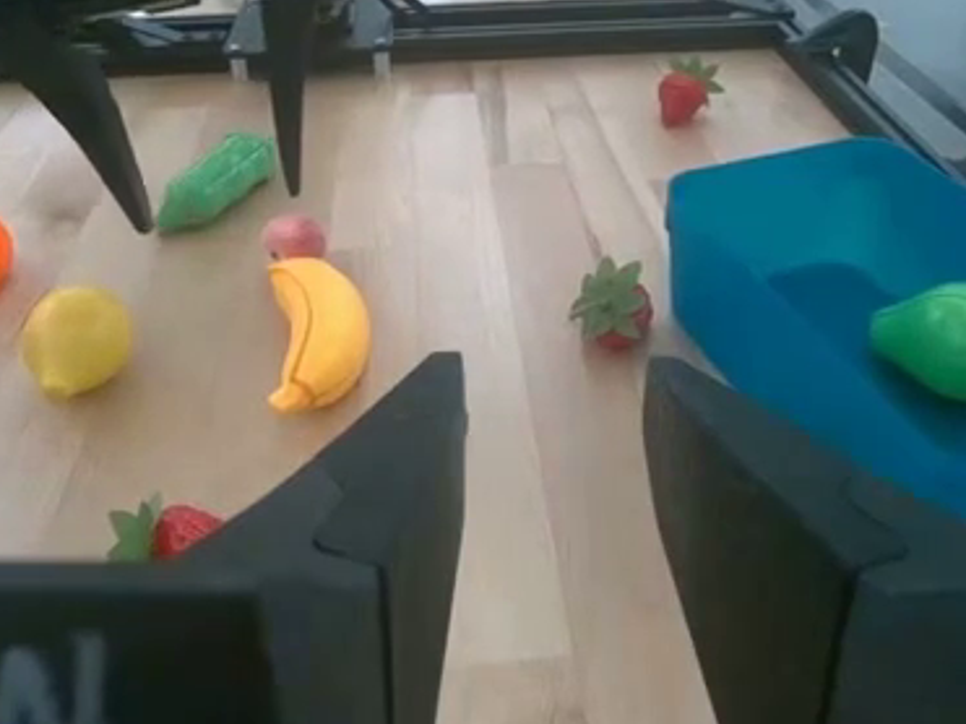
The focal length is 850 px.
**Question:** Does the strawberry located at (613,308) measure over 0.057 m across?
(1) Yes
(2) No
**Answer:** (2) No

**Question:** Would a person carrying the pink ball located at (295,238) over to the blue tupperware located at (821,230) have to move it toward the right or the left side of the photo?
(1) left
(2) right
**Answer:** (2) right

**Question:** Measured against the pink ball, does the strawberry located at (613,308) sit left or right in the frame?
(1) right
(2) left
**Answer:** (1) right

